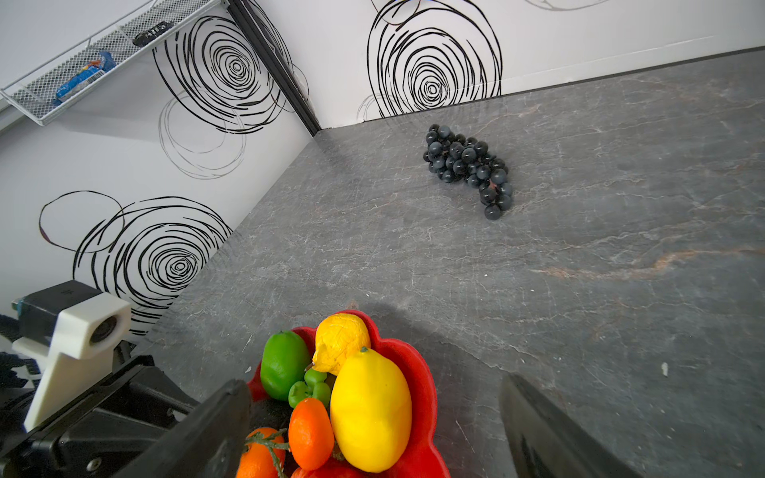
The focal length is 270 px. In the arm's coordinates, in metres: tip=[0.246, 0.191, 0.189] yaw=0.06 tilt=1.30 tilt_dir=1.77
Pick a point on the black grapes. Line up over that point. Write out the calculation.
Black grapes: at (467, 166)
Going straight down, the gripper lands at: (477, 465)
Offset right in the image ~ 0.080 m, ignoring height (the point only appears left of the landing spot because of the viewpoint)
Offset up in the image ~ 0.292 m
Image right, in the arm's axes = (cos(yaw), sin(yaw)) = (cos(0.06), sin(0.06)) = (0.998, 0.060)
Image up, in the arm's axes = (-sin(yaw), cos(yaw)) = (-0.060, 0.998)
Move = offset right * image right + offset up * image up = 0.080 * (0.998, 0.060) + 0.292 * (-0.060, 0.998) = (0.062, 0.296) m
Goal = tip + move = (0.246, 0.191) + (0.062, 0.296) = (0.308, 0.487) m
Distance to move = sqrt(0.062**2 + 0.296**2) = 0.302 m
Lined up before moving (within 0.02 m)? 0.302 >= 0.02, so no
